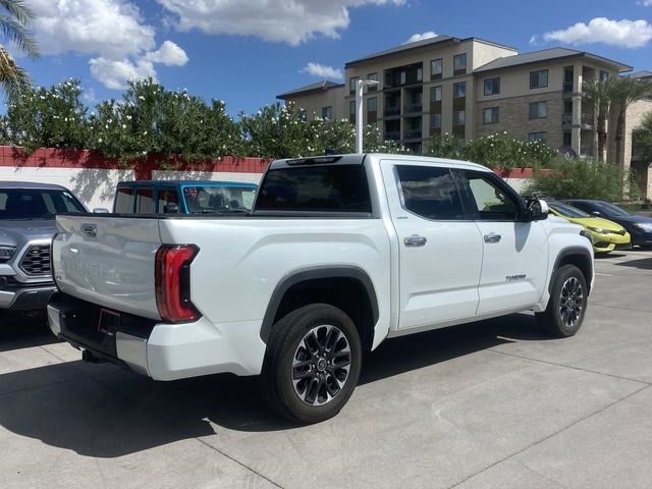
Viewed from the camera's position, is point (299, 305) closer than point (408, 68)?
Yes

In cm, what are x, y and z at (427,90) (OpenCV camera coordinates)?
(1039, -1583, 6175)

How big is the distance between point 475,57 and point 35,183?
54.5 metres

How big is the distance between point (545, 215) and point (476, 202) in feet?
3.15

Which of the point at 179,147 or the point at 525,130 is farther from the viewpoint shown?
the point at 525,130

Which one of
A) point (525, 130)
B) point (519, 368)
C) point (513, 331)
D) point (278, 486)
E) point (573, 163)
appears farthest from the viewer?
point (525, 130)

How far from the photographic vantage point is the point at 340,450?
3.94 meters

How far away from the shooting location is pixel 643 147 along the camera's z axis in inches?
2106

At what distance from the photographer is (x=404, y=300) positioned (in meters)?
4.86

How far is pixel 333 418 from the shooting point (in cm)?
450

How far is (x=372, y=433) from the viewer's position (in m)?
4.22

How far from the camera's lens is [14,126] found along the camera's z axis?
554 inches

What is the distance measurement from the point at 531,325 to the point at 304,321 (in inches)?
176

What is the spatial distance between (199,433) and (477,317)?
109 inches

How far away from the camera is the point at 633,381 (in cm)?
530

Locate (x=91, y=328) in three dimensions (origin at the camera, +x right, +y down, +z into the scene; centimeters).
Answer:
(-171, 61, 438)

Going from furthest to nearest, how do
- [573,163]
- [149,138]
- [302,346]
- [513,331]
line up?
[573,163]
[149,138]
[513,331]
[302,346]

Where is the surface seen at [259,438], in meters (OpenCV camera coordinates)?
(-0.46, 1.34, 4.15)

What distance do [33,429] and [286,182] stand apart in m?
2.97

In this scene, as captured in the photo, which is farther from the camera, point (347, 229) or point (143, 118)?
point (143, 118)

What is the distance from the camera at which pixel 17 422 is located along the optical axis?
4484mm

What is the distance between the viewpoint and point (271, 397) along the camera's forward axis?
414 cm

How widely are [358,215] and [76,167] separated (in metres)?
11.8
